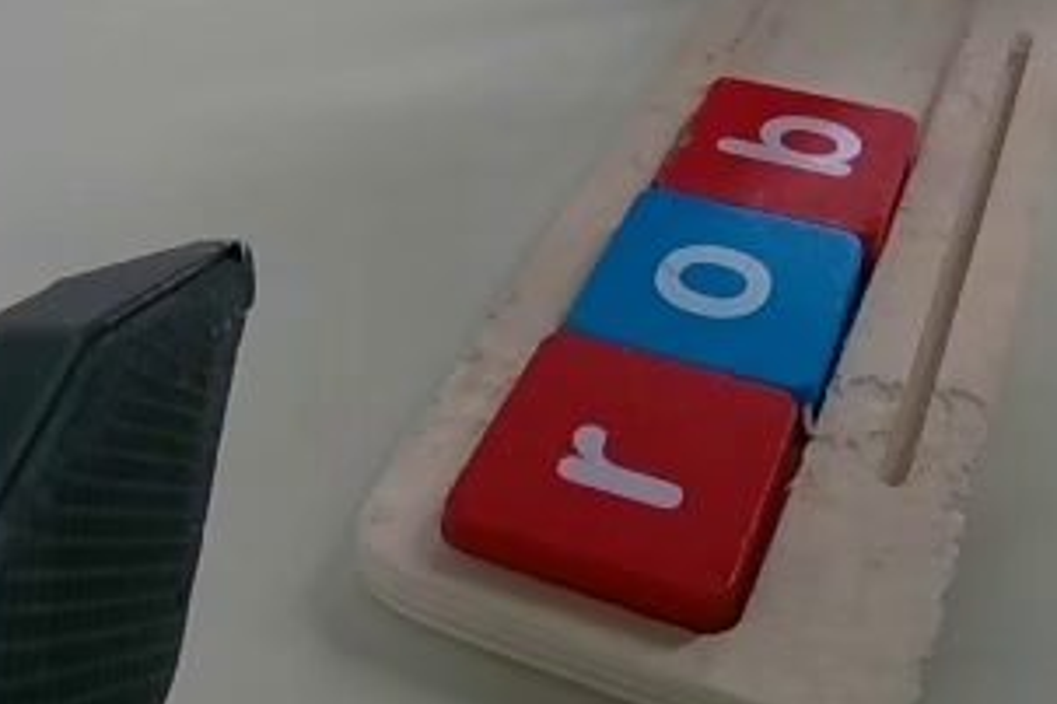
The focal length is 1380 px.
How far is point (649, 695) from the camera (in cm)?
12.6
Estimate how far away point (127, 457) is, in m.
0.077
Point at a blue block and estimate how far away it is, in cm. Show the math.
Location: (712, 285)
Edges: (608, 249), (845, 324)
Span in pixels = √((845 − 608)² + (324 − 249)²) = 249 px
Physical span ≈ 2.9 cm
Depth = focal length × physical span ÷ span in pixels = 1380 × 2.9 ÷ 249 = 16.1 cm
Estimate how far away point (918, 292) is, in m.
0.166
